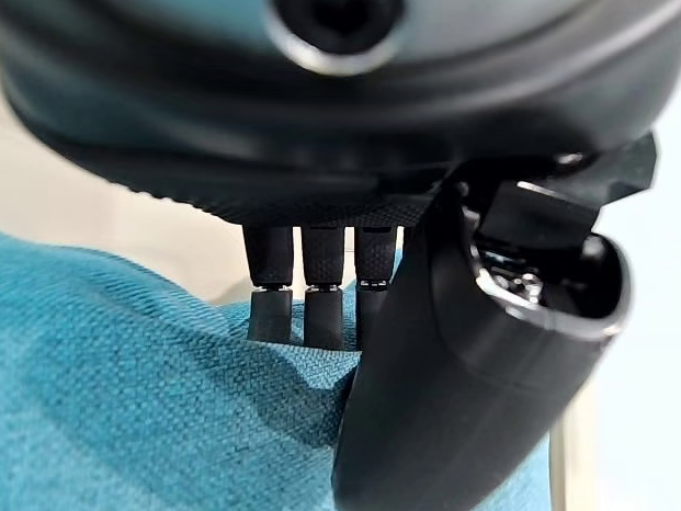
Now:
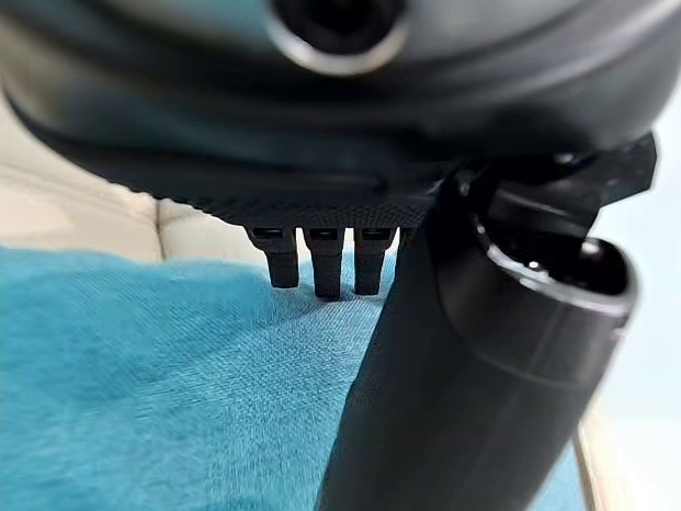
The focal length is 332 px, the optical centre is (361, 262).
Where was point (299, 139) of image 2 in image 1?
on the gripper
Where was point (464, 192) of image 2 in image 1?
on the gripper
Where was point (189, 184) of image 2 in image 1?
on the gripper
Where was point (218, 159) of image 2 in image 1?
on the gripper
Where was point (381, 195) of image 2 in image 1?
on the gripper
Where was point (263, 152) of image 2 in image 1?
on the gripper
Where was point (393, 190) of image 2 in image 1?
on the gripper
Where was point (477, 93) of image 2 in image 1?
on the gripper
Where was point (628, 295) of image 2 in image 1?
on the gripper
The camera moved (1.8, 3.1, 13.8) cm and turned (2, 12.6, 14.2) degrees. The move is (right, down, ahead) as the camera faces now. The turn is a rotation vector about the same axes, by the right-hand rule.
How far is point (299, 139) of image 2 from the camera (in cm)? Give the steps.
In image 1: it moves with the camera, so can't triangulate
Depth by eye ~ 6.0 cm
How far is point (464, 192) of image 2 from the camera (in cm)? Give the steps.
In image 1: it moves with the camera, so can't triangulate
Depth by eye ~ 6.9 cm
